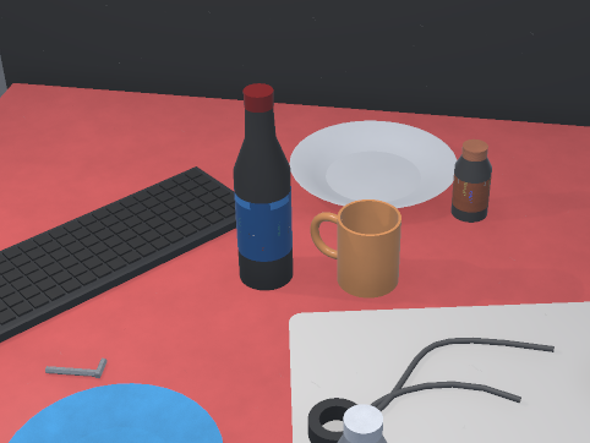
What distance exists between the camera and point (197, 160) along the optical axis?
1340mm

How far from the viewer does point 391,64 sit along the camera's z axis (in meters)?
1.398

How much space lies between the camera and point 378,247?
3.489 feet

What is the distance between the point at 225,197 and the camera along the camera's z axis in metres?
1.237

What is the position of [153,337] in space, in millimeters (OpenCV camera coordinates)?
(-146, 119, 1058)

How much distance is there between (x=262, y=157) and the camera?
1.029 m

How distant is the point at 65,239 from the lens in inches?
46.21

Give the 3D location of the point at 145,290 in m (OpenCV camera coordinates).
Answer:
(-0.164, 0.075, 1.121)

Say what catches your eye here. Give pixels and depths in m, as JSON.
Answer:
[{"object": "keyboard", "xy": [47, 274], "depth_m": 1.125}, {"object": "bottle", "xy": [471, 182], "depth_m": 1.181}, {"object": "mug", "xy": [364, 253], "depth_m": 1.068}]

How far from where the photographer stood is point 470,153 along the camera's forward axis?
1.168 m

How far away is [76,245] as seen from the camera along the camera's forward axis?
116.4cm

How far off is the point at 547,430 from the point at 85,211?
0.618m
